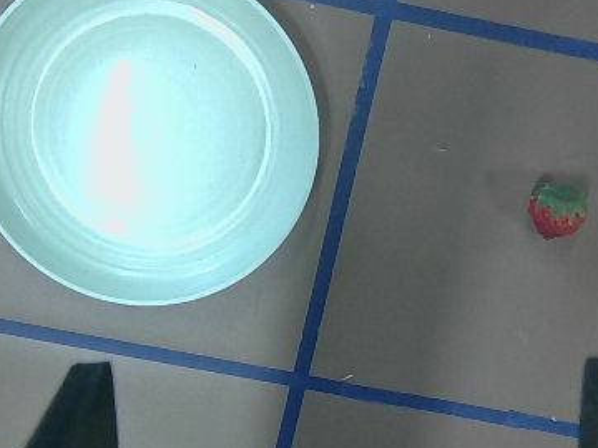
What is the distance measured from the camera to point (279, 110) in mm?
437

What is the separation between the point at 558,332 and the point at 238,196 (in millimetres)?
217

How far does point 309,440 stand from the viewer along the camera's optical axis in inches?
20.03

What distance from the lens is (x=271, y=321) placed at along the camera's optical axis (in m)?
0.48

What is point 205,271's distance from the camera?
1.502 ft

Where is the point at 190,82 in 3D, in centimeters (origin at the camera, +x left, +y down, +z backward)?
(6.2, -8.1, -43.8)

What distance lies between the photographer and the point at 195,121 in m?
0.44

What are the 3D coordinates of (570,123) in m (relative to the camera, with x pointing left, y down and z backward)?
(-0.159, -0.059, -0.453)

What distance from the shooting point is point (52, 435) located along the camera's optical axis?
0.12 meters

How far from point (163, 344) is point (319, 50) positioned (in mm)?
205

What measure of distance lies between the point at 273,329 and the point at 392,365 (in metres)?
0.08

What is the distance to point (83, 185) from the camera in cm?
45.1

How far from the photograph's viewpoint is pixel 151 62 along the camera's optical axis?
0.43 m

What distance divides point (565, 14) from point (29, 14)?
29.7 cm

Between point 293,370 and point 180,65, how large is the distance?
202mm

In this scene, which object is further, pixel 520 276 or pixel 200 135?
pixel 520 276

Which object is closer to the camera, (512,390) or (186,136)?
(186,136)

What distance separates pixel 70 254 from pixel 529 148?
0.905 feet

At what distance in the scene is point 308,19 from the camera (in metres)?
0.43

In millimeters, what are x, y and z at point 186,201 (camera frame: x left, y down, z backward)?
(66, -13, -455)

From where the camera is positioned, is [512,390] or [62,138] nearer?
[62,138]
